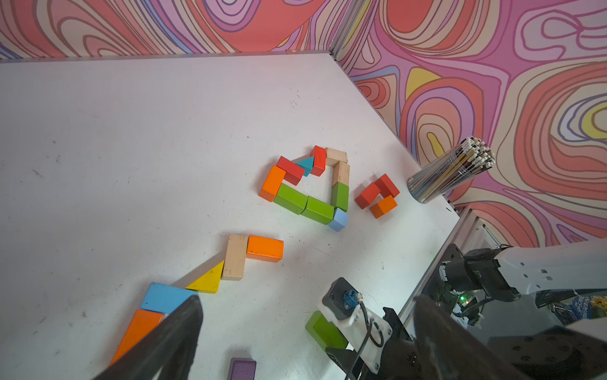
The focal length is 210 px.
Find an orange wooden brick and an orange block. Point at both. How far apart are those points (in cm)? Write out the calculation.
Orange wooden brick: at (270, 187), depth ≈ 40.3 cm
Orange block: at (264, 248), depth ≈ 34.4 cm
Gap across the image ≈ 9.2 cm
Depth gap = 40.3 − 34.4 = 5.9 cm
Distance = √(gap across the image² + depth gap²) = √(9.2² + 5.9²) = 10.9 cm
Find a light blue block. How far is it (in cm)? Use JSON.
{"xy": [165, 297], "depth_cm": 27.0}
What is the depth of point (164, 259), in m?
0.311
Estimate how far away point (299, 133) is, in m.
0.545
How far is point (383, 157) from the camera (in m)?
0.643
